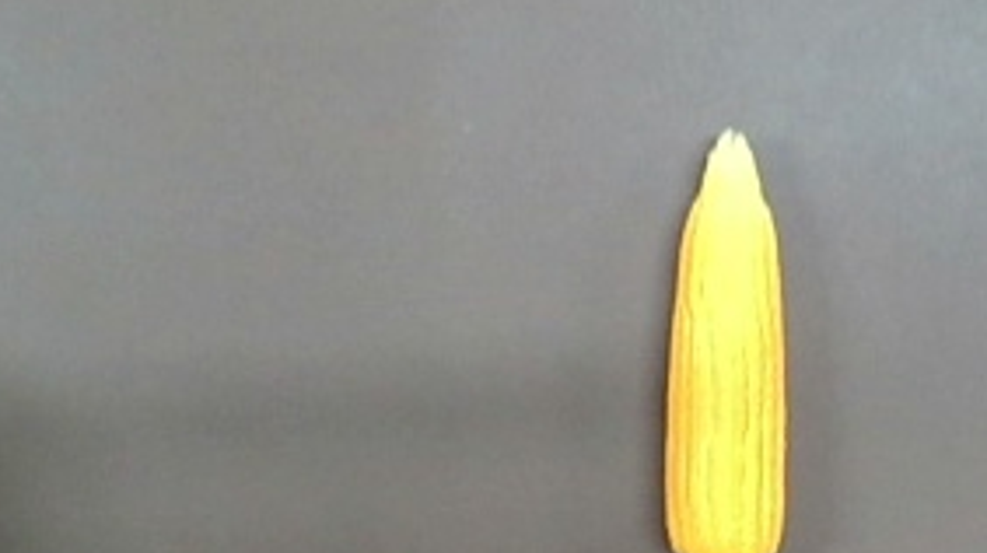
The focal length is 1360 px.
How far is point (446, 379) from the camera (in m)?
0.594
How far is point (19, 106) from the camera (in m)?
0.575
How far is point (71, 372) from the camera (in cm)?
59.6
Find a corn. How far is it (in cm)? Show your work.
Position in the image: (729, 323)
Opposite edges: (670, 383), (785, 383)
Span in pixels = 785 - 670 = 115 px
Real span ~ 4.8 cm
Distance = focal length * real span / span in pixels = 1360 * 4.8 / 115 = 56.8 cm
